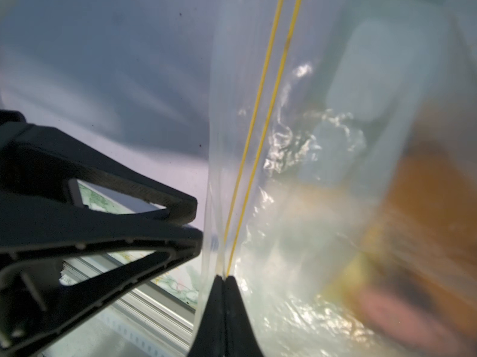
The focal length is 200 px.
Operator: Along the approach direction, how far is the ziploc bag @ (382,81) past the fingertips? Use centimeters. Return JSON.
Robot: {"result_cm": 3.4}
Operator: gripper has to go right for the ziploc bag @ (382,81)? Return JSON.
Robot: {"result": true}
